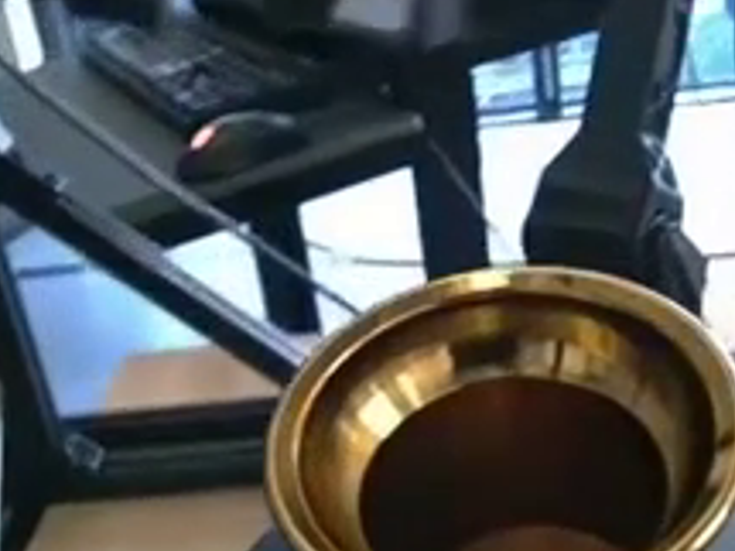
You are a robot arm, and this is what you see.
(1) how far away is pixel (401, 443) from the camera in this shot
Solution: 88 mm
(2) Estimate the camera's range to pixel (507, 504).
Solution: 93 mm
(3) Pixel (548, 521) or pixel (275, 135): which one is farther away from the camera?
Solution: pixel (275, 135)
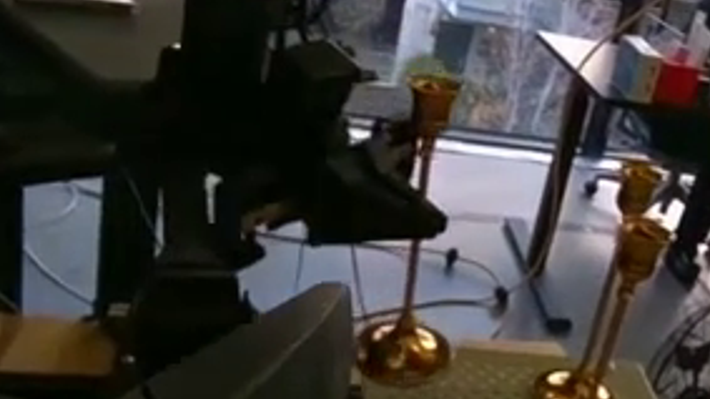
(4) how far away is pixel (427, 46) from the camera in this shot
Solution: 3926 mm
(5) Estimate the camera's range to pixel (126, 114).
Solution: 1134 mm
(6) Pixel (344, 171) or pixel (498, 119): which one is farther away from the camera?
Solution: pixel (498, 119)
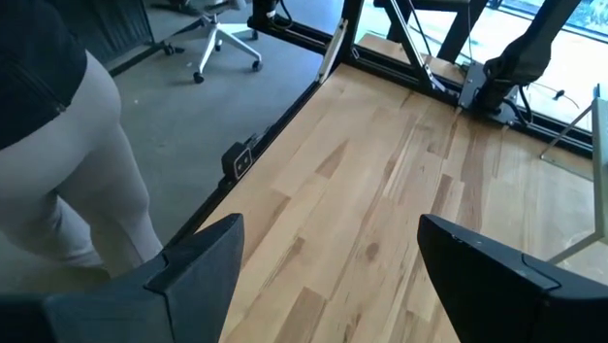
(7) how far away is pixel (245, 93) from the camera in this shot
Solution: 1993 mm
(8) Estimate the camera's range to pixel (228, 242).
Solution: 88 mm
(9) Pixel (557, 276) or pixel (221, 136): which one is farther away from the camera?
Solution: pixel (221, 136)
